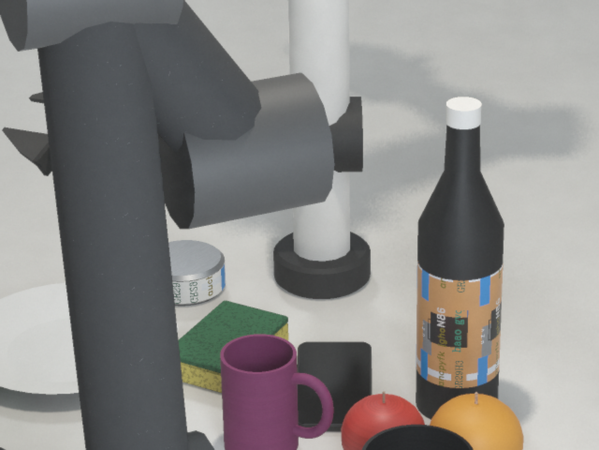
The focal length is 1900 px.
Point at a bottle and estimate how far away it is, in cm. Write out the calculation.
Location: (459, 273)
Edge pixels: (418, 257), (503, 259)
Apparent span = √((503 - 418)² + (259 - 257)²) = 85 px
Physical span ≈ 7.5 cm
Distance from the camera = focal length × physical span / apparent span = 1900 × 7.5 / 85 = 167.6 cm
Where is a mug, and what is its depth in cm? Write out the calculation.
Location: (266, 395)
Edge pixels: (221, 394), (327, 389)
Apparent span = √((327 - 221)² + (394 - 389)²) = 106 px
Physical span ≈ 9.3 cm
Distance from the camera = focal length × physical span / apparent span = 1900 × 9.3 / 106 = 166.7 cm
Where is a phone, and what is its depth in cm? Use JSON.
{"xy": [338, 375], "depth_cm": 179.1}
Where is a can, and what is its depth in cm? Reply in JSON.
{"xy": [196, 271], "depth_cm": 192.1}
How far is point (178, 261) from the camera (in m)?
1.941
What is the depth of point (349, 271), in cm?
192.7
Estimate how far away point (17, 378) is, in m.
1.795
